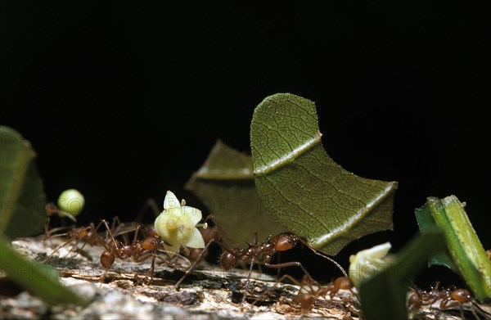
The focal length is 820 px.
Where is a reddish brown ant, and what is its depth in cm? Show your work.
Location: (254, 252)
Edges: (201, 252), (344, 270)
Apparent size = sqrt((344 - 201)**2 + (270 - 252)**2) = 144 px
Physical size ~ 1.6 cm
Distance = focal length * physical size / apparent size = 820 * 1.6 / 144 = 9.1 cm
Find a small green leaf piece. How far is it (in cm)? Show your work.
Location: (313, 178)
Edges: (255, 110), (362, 236)
Apparent size = sqrt((362 - 255)**2 + (236 - 110)**2) = 165 px
Physical size ~ 1.6 cm
Distance = focal length * physical size / apparent size = 820 * 1.6 / 165 = 8.0 cm
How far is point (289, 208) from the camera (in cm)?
8.1
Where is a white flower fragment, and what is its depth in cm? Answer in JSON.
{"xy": [179, 225], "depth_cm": 8.0}
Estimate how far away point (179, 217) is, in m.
0.080
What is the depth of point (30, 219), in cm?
7.8
